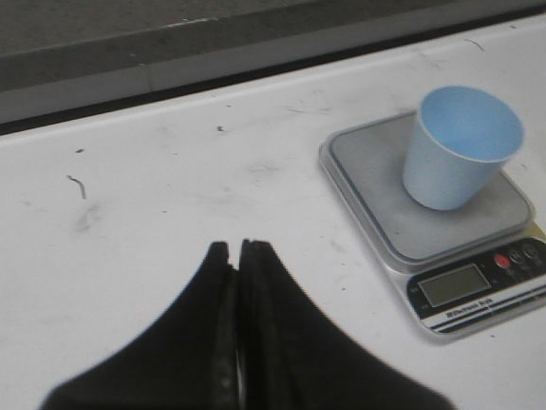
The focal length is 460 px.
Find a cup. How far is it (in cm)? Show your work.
Position in the image: (466, 132)
Edges: (407, 191), (495, 98)
Apparent size = √((495 − 407)² + (191 − 98)²) = 128 px
True size ≈ 9.8 cm
Distance = focal length × true size ÷ apparent size = 460 × 9.8 ÷ 128 = 35.2 cm
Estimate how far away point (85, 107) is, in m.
0.503
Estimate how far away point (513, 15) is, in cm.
62.1
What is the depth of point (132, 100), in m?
0.519
